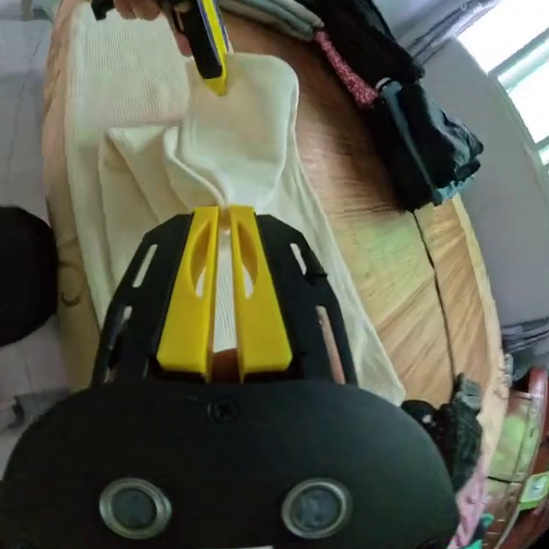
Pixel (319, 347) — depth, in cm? 7.1cm
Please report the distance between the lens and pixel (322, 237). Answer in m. 0.430m
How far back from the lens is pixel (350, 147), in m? 0.647m
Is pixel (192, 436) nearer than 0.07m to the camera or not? Yep
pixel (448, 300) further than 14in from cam Yep
